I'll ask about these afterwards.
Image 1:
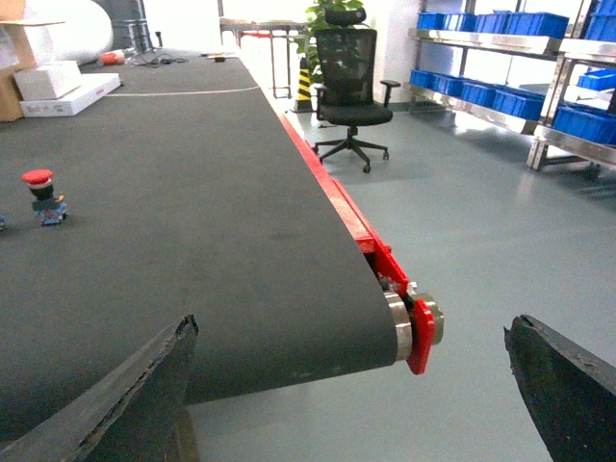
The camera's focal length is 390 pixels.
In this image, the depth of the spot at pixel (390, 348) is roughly 439 mm.
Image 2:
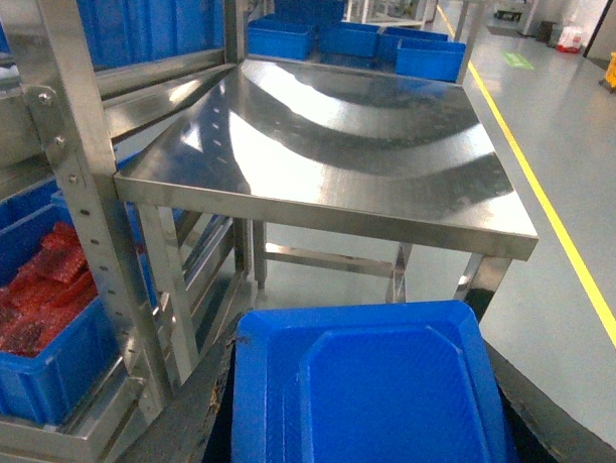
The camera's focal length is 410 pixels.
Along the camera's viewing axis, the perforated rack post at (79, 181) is 499 mm out.
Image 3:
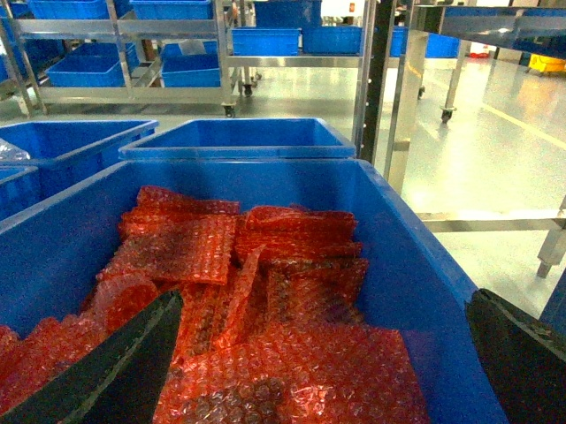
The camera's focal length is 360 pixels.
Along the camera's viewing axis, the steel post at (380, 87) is 732 mm out.
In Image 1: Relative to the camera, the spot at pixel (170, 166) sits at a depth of 834 mm.
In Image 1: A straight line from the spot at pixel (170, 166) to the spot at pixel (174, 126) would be 318 mm long.
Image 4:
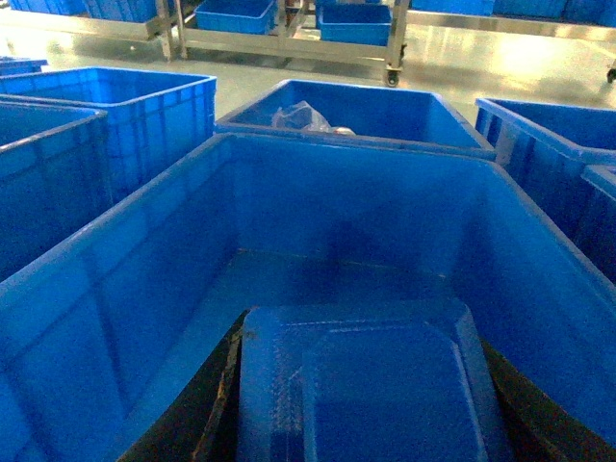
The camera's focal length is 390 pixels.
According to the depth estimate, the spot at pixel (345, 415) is 64 mm from the camera.
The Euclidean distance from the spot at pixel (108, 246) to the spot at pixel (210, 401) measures 220 mm.
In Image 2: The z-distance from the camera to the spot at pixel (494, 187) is 591 mm.
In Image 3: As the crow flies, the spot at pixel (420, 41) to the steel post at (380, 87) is 109 mm.
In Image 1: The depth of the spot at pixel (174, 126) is 1093 mm.
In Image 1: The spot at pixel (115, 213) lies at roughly 630 mm from the camera.
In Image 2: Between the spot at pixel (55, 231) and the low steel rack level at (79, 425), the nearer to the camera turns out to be the low steel rack level at (79, 425).
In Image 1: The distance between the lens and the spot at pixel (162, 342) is 86 mm.
